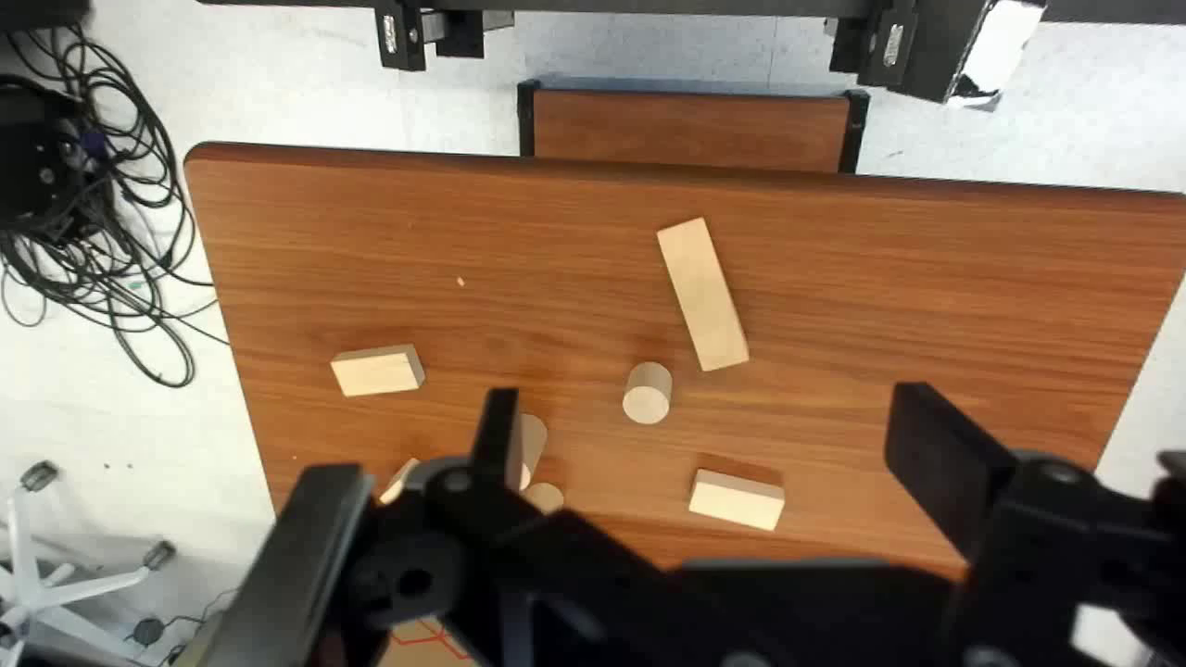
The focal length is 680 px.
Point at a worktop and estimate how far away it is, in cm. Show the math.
Pixel: (520, 231)
Opposite edges: (232, 342), (1129, 389)
Size in the image = √((1129 − 232)² + (389 − 342)²) = 898 px
True size ≈ 59.9 cm
Distance = focal length × true size ÷ size in the image = 680 × 59.9 ÷ 898 = 45.4 cm
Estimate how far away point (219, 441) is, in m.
1.694
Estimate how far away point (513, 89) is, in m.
1.110
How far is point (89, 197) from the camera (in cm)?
140.5
